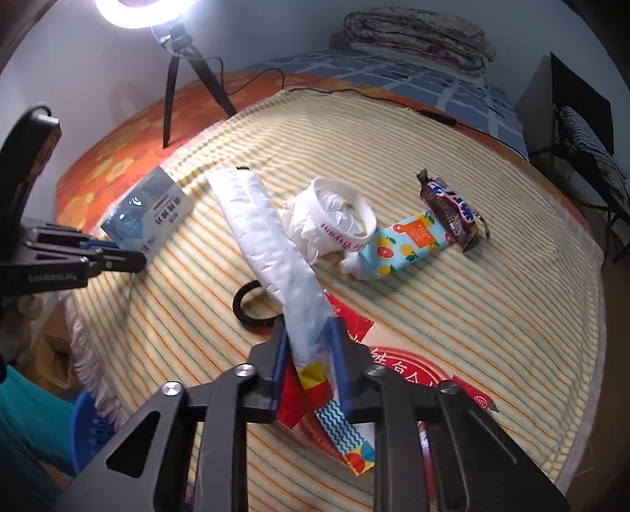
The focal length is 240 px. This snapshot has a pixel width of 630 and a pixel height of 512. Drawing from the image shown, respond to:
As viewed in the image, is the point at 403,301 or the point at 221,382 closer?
the point at 221,382

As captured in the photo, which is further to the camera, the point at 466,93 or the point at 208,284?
the point at 466,93

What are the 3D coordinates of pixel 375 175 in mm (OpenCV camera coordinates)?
(65, -85, 223)

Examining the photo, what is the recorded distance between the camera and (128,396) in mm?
121

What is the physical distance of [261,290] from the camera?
164 millimetres

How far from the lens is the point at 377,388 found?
0.228ft

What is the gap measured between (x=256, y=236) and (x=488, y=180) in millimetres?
281

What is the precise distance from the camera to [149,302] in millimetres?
162

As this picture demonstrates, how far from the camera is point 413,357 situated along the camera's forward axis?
0.119 metres

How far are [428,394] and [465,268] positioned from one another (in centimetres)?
13.8

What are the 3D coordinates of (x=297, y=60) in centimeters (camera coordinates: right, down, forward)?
(-4.8, -78.8, 70.5)

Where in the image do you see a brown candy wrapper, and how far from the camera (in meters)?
(452, 212), 0.170 meters

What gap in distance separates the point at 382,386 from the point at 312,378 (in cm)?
4.9

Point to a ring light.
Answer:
(145, 10)

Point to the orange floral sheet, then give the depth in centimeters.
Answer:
[117,149], 35.6 centimeters

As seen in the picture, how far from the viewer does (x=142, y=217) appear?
17.1 centimetres

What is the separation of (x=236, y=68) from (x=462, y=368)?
3.443 feet

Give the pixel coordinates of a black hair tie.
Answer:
(252, 303)

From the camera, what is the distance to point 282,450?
0.111 metres

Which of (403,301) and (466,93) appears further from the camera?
(466,93)

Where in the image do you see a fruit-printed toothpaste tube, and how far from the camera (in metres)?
[398, 245], 0.169 metres

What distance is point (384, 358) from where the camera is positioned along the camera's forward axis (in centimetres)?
12.0

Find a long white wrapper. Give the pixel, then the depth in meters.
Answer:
[272, 252], 0.114 meters
